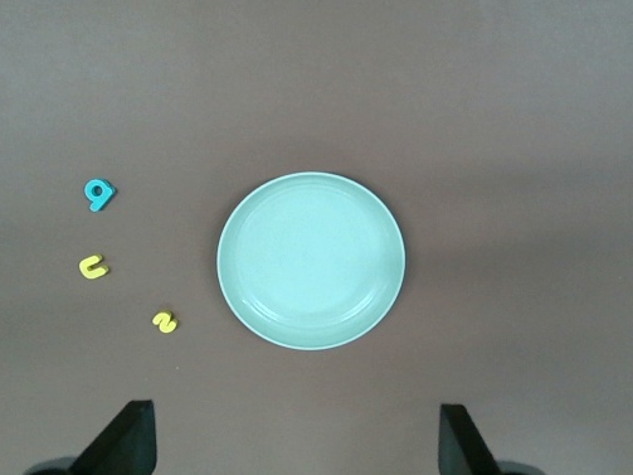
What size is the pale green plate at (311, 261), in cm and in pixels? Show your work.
True size ~ 20.0 cm
Edges: (217, 261), (405, 261)
Size in the image = 405 - 217 = 188 px
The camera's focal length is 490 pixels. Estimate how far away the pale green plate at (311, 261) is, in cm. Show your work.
Depth = focal length * true size / size in the image = 490 * 20.0 / 188 = 52.1 cm
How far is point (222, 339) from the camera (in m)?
0.56
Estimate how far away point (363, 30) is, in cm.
47.7
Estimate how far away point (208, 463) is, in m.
0.61
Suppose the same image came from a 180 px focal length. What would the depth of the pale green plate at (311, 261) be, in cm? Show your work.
Depth = focal length * true size / size in the image = 180 * 20.0 / 188 = 19.1 cm
